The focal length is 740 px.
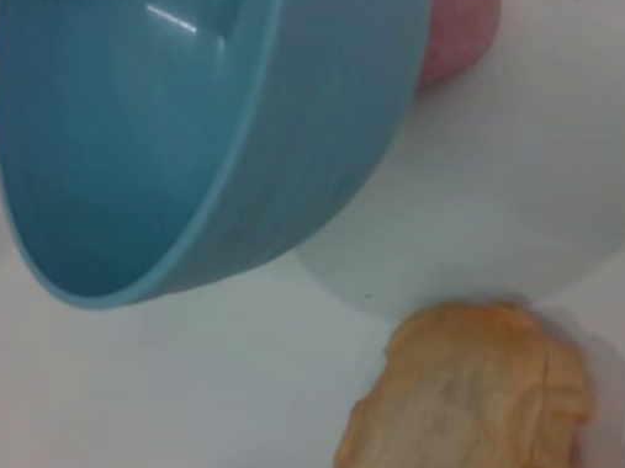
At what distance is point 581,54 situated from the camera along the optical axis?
0.814ft

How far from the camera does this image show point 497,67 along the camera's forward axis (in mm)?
264

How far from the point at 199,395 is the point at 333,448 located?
0.062m

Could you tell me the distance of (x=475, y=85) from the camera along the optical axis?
26.6cm

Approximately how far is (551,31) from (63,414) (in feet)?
0.788

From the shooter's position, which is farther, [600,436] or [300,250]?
[300,250]

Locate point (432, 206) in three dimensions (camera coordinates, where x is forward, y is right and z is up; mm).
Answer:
(256, 41, 10)

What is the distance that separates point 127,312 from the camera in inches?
12.37

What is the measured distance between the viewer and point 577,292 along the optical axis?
0.220 meters

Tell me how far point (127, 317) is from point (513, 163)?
6.64 inches

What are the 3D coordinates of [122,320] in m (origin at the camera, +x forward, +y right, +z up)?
(0.314, -0.079, -0.036)

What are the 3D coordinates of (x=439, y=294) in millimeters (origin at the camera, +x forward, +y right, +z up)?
(243, 41, -20)

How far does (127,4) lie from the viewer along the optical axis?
0.810ft

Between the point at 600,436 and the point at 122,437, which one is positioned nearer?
the point at 600,436

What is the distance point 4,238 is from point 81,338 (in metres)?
0.092

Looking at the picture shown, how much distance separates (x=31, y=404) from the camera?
12.72 inches

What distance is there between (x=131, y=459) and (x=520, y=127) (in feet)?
0.609

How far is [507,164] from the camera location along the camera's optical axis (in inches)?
9.75

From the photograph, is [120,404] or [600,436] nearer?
[600,436]

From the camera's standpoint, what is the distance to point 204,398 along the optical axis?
0.277 metres

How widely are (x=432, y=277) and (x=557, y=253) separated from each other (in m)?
0.041
